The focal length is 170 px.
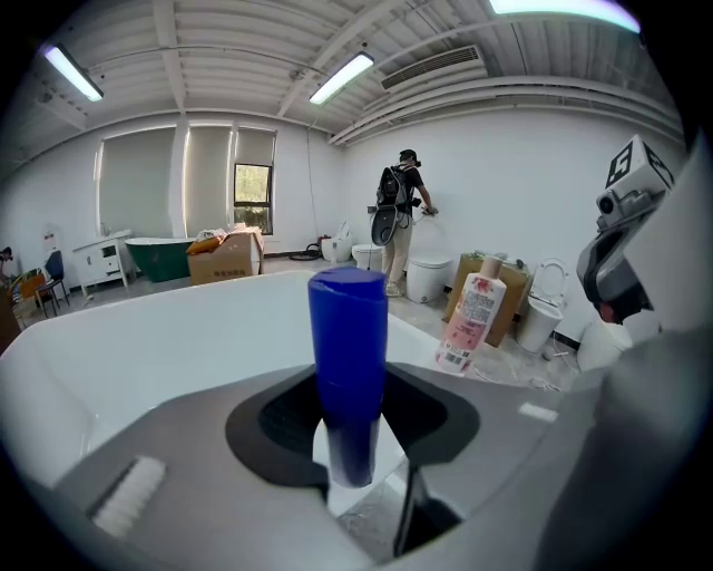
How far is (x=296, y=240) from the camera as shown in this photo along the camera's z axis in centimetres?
357.2

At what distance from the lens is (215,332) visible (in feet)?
1.65

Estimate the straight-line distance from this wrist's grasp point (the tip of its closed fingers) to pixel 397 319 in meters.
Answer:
0.34

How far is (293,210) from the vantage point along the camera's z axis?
3.33 metres

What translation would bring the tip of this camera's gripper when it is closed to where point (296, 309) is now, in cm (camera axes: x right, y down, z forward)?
(-24.1, 5.3, 54.7)

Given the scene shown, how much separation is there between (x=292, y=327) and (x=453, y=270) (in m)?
2.35

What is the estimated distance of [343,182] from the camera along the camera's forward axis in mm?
3664

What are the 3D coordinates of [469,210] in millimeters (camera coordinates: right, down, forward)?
(1546, -982, 1893)

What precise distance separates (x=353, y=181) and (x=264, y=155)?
1956mm

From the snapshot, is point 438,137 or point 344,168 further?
point 344,168

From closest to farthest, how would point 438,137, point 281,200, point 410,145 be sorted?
point 438,137, point 410,145, point 281,200

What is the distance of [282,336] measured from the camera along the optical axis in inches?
24.08

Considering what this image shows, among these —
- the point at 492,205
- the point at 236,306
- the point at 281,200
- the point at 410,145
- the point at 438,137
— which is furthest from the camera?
the point at 281,200

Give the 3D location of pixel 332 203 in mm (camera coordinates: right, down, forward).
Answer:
(-517, -1890, 3738)

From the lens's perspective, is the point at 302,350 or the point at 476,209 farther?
the point at 476,209

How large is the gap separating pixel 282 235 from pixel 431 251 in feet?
9.67

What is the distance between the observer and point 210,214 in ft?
7.78

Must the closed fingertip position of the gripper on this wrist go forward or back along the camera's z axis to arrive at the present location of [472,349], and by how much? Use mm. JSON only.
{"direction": "forward", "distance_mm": 141}

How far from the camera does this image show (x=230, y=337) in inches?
20.75

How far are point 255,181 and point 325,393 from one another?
392.6 cm

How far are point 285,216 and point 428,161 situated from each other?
2883 millimetres

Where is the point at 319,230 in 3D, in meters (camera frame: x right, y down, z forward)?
(-0.822, -1.237, 3.774)

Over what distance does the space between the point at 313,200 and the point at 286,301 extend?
3.48 meters

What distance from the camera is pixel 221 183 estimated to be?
7.560 feet

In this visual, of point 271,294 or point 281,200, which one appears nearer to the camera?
point 271,294

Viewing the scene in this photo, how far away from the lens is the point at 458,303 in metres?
0.26

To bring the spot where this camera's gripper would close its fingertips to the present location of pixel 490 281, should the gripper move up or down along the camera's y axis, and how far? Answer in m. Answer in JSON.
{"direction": "up", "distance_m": 0.056}
